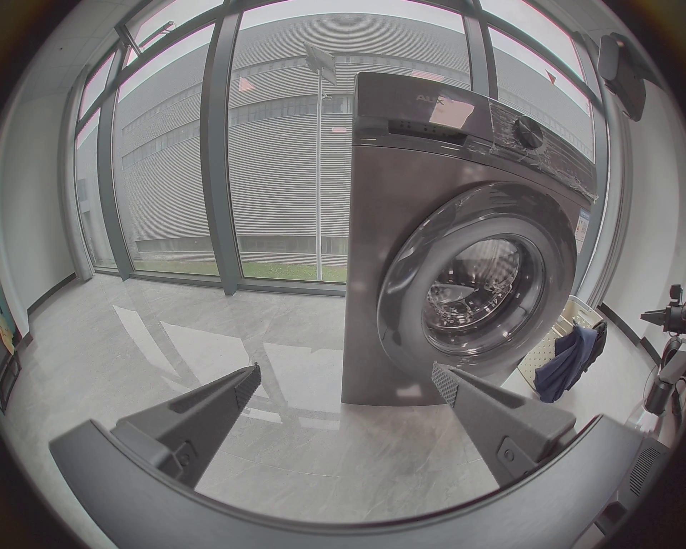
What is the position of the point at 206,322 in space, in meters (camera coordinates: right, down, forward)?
(-0.747, 0.264, 0.866)

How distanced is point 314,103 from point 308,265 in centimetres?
92.3

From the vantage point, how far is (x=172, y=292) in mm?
1083

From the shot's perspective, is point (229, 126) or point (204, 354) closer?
point (204, 354)

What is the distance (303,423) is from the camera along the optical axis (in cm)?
48.7

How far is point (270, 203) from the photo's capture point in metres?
0.996

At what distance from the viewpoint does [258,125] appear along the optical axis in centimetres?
79.3

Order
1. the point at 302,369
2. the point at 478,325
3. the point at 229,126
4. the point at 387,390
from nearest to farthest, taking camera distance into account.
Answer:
the point at 478,325 < the point at 387,390 < the point at 302,369 < the point at 229,126

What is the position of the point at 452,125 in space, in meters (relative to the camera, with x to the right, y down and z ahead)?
(0.154, -0.209, 0.193)

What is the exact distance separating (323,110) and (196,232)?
3.618 ft

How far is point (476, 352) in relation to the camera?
0.378 meters

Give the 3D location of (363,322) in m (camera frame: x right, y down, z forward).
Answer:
(0.042, 0.097, 0.371)

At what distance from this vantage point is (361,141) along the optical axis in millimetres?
229

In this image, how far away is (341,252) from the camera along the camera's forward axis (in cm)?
110.8

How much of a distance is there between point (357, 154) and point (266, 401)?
0.741 metres

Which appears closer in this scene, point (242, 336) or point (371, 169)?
point (371, 169)

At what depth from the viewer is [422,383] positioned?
46.4 centimetres

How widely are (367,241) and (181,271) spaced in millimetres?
1628

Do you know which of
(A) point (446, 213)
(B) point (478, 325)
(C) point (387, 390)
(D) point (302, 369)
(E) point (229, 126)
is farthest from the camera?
(E) point (229, 126)

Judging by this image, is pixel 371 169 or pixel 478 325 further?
pixel 478 325

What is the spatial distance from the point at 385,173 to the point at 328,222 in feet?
2.650

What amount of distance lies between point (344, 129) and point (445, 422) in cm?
131.3

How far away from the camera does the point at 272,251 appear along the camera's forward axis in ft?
3.717
